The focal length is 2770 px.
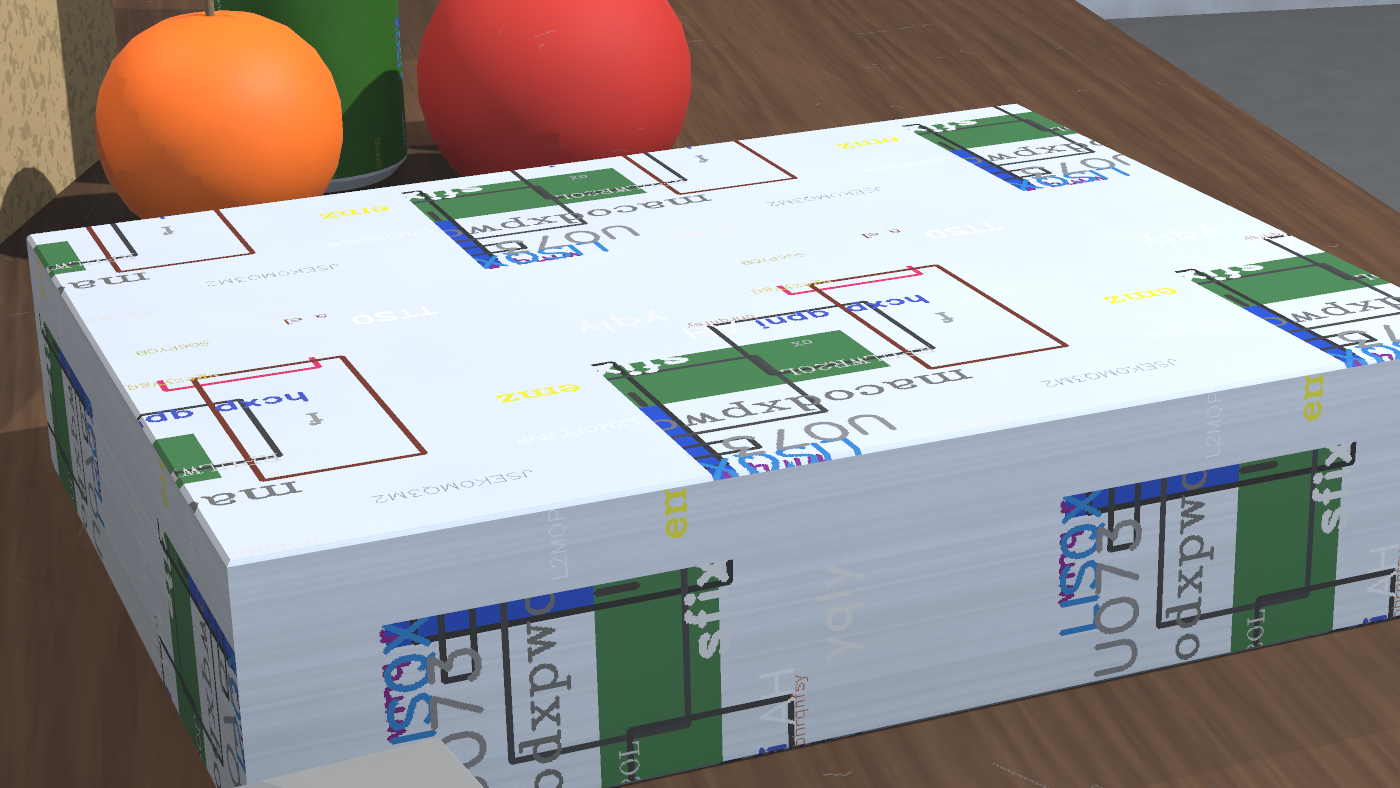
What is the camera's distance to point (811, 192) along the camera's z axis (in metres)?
0.60

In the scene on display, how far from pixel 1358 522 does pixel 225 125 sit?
33.9cm

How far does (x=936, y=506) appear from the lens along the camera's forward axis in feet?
1.55

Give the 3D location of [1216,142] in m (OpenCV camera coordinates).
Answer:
(0.155, -0.075, 0.831)

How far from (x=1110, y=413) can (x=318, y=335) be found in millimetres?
151

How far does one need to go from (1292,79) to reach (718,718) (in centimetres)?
365.2

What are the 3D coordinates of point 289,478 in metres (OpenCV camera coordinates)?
(-0.068, 0.014, 0.458)

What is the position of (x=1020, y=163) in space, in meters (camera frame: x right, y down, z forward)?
(0.072, -0.052, 0.623)

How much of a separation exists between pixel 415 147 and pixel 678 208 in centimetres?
26.7

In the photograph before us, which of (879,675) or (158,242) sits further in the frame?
(158,242)

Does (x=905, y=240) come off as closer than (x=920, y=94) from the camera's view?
Yes

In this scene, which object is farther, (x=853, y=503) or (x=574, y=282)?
(x=574, y=282)

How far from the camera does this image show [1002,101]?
34.72 inches

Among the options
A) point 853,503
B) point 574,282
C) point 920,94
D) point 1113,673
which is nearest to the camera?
point 853,503

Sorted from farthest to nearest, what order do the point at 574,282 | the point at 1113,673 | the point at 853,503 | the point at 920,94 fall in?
the point at 920,94, the point at 574,282, the point at 1113,673, the point at 853,503

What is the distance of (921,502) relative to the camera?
1.547ft

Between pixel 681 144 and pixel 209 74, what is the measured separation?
0.17 m

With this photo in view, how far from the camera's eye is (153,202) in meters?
0.74

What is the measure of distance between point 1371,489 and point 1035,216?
108 mm

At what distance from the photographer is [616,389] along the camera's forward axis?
49.4cm

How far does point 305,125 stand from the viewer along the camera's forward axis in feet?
2.42

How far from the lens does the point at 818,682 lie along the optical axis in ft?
1.56

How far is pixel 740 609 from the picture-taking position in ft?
1.52
